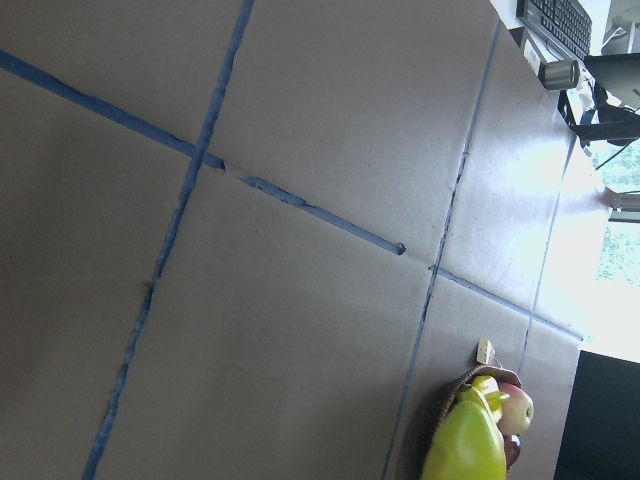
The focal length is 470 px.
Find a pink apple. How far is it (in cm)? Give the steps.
Position in the image: (514, 422)
Edges: (515, 434), (516, 386)
Apparent size = √((516 - 515)² + (434 - 386)²) = 48 px
True size ≈ 7.4 cm
Depth = focal length × true size / apparent size = 470 × 7.4 / 48 = 72.5 cm
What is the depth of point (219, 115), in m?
0.38
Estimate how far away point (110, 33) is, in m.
0.31
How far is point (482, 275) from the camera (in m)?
0.76
